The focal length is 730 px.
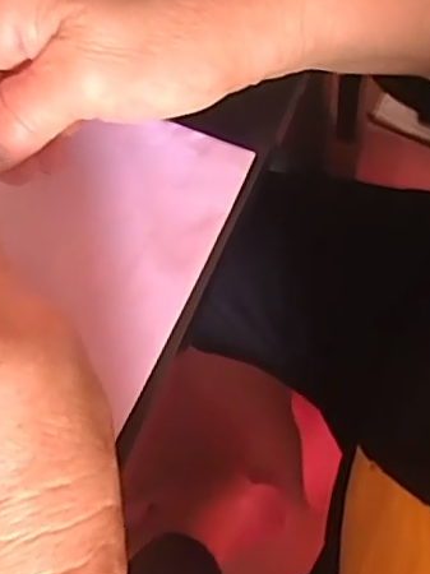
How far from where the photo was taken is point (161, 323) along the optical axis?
0.294 meters

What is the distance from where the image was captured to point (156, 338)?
293mm

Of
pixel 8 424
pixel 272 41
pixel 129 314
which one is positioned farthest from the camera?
pixel 129 314

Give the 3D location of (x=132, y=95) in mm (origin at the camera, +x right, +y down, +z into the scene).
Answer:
(-27, -61, 229)

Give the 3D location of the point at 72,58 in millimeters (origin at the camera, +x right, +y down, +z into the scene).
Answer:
(-43, -69, 216)

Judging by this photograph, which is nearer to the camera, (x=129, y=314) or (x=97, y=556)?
(x=97, y=556)

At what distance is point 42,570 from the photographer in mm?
212

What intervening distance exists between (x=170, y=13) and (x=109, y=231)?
0.341ft

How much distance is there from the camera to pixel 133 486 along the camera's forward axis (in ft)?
3.278

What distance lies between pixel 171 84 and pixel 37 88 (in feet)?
0.140

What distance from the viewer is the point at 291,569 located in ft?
3.087

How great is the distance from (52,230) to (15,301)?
0.074m

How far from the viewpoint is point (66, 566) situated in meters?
0.213

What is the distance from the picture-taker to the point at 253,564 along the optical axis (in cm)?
93.2

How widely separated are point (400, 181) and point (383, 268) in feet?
0.560

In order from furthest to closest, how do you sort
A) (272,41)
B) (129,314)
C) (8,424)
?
1. (129,314)
2. (272,41)
3. (8,424)

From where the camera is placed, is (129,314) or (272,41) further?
(129,314)

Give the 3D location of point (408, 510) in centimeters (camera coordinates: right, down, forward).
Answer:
(7.4, 8.3, 29.3)

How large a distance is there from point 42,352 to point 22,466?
3.0cm

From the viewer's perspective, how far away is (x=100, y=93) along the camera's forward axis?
225 mm

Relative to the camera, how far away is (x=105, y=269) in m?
0.296

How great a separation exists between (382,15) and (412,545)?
0.636ft
